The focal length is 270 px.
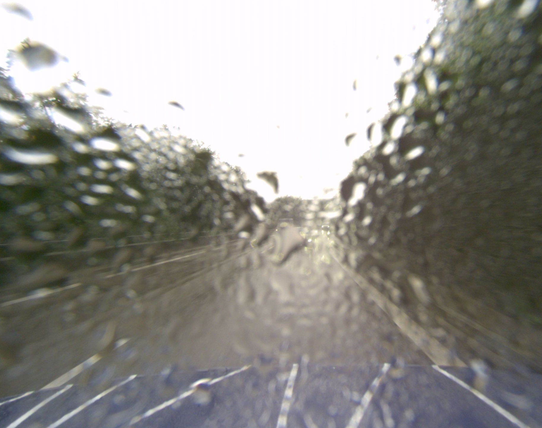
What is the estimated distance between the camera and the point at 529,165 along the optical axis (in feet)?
12.7

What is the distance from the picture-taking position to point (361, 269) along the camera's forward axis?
9706 millimetres

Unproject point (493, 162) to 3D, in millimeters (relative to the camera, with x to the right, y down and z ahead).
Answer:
(4204, -976, 4779)

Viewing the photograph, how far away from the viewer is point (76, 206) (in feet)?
71.0

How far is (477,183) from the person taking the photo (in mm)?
5027

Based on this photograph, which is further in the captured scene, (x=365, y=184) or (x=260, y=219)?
(x=260, y=219)

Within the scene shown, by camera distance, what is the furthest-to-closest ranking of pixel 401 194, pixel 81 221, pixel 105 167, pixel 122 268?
pixel 105 167 → pixel 81 221 → pixel 122 268 → pixel 401 194

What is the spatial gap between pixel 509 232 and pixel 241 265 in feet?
31.2

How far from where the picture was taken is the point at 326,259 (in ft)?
40.4

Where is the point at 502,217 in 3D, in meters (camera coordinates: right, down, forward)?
(3.83, 0.05, 4.12)

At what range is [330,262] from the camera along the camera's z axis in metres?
11.5

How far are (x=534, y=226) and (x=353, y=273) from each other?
562cm

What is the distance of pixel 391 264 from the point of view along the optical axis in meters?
8.68

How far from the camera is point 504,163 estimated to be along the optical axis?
444 centimetres

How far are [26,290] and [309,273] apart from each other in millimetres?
7939

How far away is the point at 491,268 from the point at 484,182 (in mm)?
1738

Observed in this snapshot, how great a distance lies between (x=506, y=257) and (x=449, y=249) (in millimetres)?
1712

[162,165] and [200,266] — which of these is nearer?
[200,266]

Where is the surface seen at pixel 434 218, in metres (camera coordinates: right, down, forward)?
(4.16, 0.11, 6.51)

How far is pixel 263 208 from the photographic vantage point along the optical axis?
220 feet

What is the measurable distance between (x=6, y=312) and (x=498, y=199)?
9.96 meters

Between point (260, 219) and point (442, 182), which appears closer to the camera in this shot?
point (442, 182)

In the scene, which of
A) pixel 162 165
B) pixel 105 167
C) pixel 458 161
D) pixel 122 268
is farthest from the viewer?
pixel 162 165
